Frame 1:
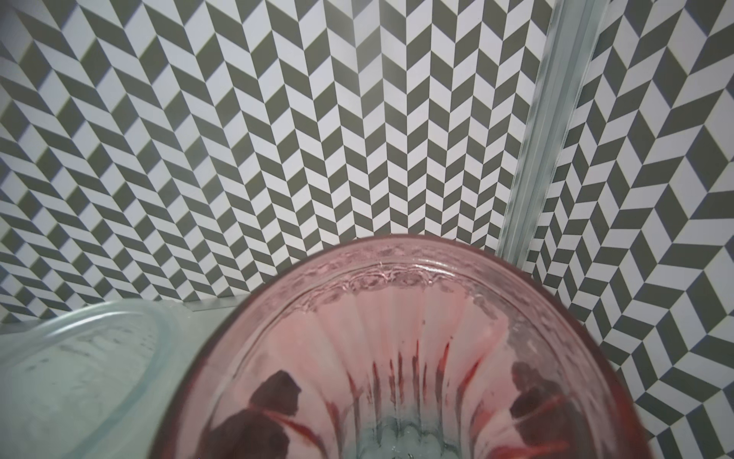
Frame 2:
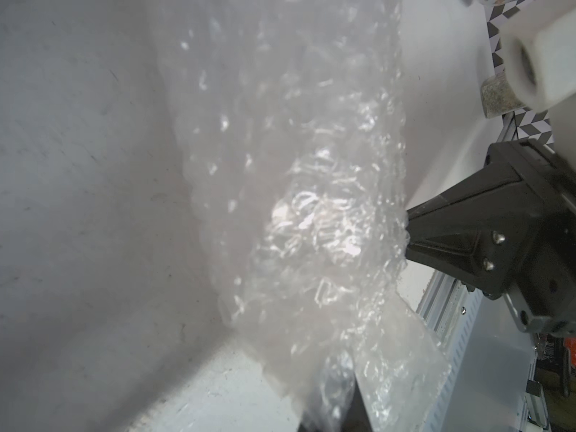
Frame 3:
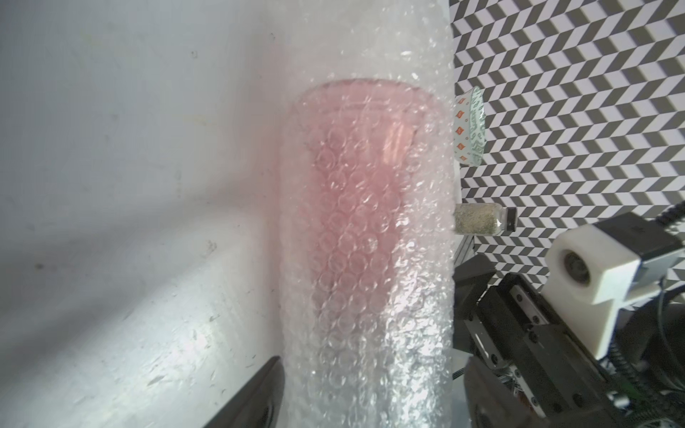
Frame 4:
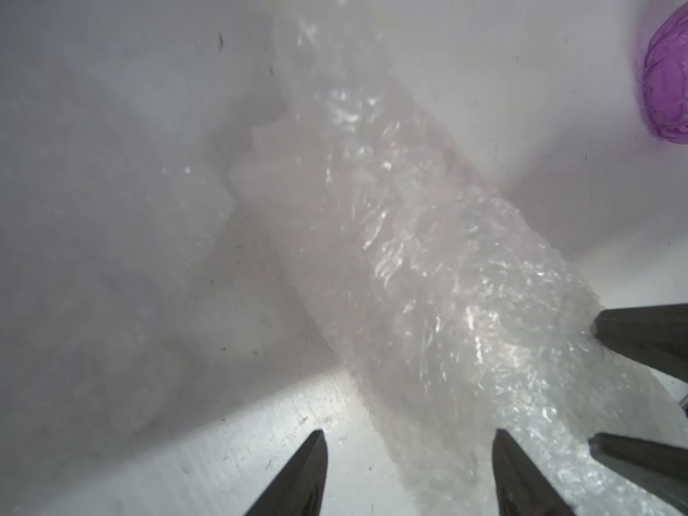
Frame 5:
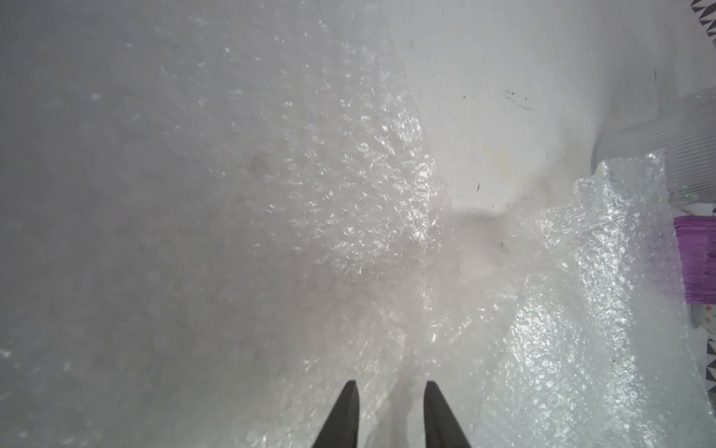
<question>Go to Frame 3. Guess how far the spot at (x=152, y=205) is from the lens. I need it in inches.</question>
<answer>4.3 inches</answer>
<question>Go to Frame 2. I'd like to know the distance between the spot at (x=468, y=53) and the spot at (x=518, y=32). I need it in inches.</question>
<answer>14.4 inches</answer>
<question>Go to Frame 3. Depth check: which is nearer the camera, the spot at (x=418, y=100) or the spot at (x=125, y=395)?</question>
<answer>the spot at (x=418, y=100)</answer>
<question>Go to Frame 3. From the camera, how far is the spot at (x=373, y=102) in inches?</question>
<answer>3.3 inches</answer>
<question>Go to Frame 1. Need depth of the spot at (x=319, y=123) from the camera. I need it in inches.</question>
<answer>11.2 inches</answer>
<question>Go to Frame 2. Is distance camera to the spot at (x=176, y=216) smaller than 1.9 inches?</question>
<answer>no</answer>
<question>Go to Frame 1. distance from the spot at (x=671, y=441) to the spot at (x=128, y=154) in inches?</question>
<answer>22.2 inches</answer>
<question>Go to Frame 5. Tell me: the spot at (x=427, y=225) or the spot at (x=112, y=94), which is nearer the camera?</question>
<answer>the spot at (x=112, y=94)</answer>
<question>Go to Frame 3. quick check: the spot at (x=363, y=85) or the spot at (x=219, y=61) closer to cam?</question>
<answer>the spot at (x=363, y=85)</answer>
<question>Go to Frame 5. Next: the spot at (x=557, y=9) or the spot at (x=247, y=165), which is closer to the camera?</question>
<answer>the spot at (x=247, y=165)</answer>
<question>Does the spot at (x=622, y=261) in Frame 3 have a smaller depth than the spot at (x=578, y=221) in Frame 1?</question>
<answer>yes</answer>
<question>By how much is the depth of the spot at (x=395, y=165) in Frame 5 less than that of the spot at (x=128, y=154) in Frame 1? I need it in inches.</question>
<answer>4.8 inches</answer>
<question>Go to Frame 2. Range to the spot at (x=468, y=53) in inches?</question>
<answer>13.7 inches</answer>
